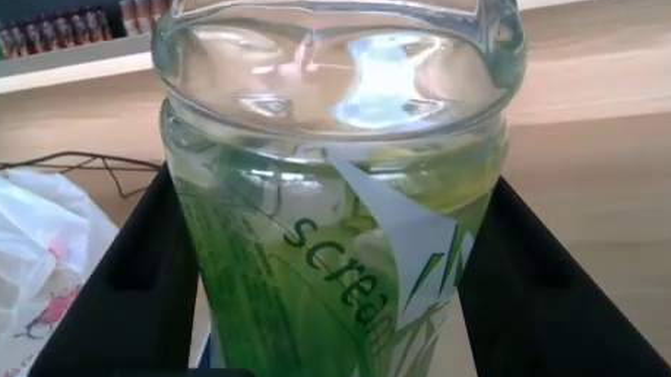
the depth at the spot at column 654, row 322, in centimeters? Round it. Spell it out.
Answer:
Thirty-three centimetres
which is deeper the spot at column 521, row 152 or the spot at column 668, row 348
Answer:
The spot at column 521, row 152
How far off is the spot at column 633, row 237 from whoever took this picture, in centimeters? Round it. Spell it out.
Answer:
Forty centimetres
Camera-to-spot at column 22, row 100 range, in centimeters? Round it. Spell it out.
Answer:
Sixty-five centimetres
